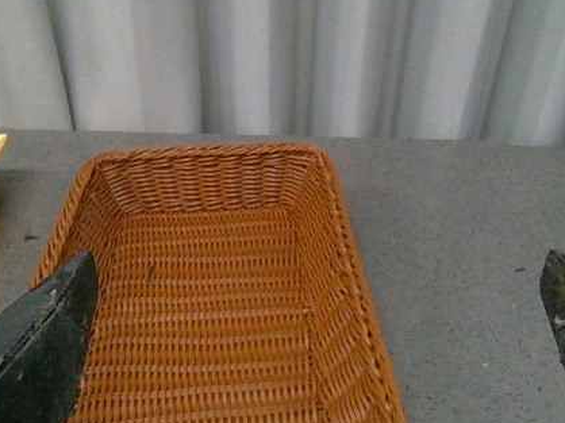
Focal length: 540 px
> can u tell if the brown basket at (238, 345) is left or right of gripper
It's left for the brown basket.
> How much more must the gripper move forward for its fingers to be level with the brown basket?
Still 20.1 centimetres.
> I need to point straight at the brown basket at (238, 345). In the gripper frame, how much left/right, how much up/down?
It's 2.8 centimetres left and 26.9 centimetres down.
